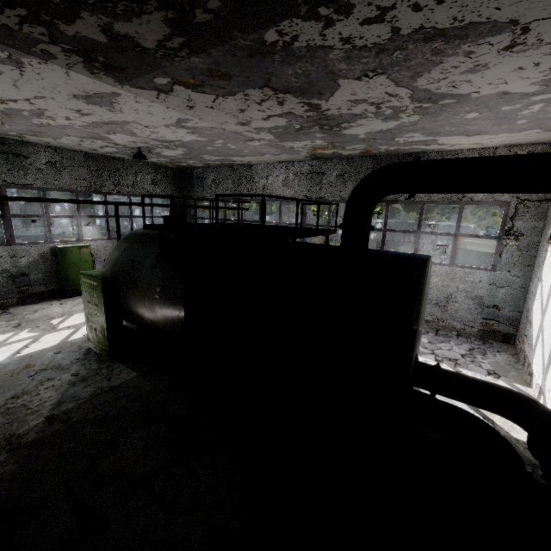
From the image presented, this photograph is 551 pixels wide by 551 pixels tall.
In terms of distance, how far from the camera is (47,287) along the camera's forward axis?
12914 mm

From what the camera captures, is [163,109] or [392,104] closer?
[392,104]

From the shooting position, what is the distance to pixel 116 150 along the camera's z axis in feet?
41.5

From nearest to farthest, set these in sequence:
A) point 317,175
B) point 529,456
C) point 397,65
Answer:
point 397,65 < point 529,456 < point 317,175

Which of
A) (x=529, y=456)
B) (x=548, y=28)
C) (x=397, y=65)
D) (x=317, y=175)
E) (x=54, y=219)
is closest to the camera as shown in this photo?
(x=548, y=28)

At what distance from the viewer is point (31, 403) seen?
6246 mm

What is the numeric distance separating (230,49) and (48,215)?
1268cm

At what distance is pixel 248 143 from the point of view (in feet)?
34.1

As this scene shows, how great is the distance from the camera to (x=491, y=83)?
202 inches

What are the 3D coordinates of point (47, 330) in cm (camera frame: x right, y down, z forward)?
(-815, 196, 986)

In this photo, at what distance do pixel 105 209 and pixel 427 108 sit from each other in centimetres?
1491

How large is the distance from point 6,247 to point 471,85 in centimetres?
1641

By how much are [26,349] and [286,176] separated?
1235 cm

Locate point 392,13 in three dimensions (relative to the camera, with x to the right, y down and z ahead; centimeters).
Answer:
(146, -327, 344)

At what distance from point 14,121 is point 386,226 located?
13.7 m

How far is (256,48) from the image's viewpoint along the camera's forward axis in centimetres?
430

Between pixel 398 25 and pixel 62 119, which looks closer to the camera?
pixel 398 25

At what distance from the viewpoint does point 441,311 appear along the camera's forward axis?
11211 millimetres

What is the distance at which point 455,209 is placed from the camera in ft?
129

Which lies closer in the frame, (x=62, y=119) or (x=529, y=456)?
(x=529, y=456)

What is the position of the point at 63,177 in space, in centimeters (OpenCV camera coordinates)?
(-983, -453, 1276)

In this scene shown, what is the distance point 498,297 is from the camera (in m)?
10.1

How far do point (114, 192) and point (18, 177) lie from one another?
12.8ft
